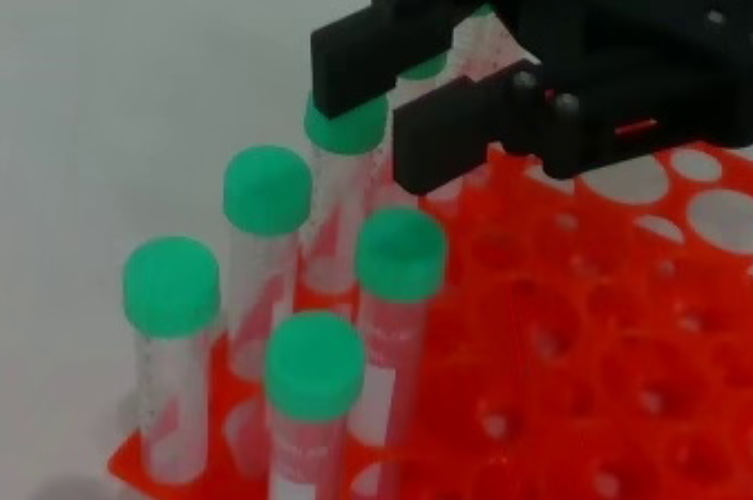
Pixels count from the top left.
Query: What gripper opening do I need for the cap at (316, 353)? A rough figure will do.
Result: Probably around 2 cm.
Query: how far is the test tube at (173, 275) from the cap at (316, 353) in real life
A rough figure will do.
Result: Around 4 cm, point to point.
